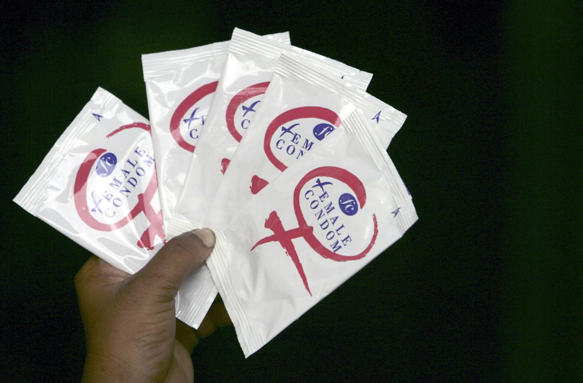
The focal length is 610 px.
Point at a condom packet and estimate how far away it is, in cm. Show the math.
Location: (179, 137)
Edge pixels: (184, 50), (184, 319)
Size in the image = 319 - 50 = 269 px
Real size ≈ 14.5 cm
Distance from the camera = focal length * real size / size in the image = 610 * 14.5 / 269 = 32.9 cm
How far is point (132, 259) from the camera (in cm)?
31.8
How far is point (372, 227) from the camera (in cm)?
28.8
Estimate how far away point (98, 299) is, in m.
0.304
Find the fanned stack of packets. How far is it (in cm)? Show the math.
Location: (233, 177)
Edge pixels: (38, 171), (402, 183)
Size in the image = sqrt((402 - 38)^2 + (183 - 171)^2) = 364 px
Real size ≈ 18.7 cm
Distance from the camera = focal length * real size / size in the image = 610 * 18.7 / 364 = 31.3 cm
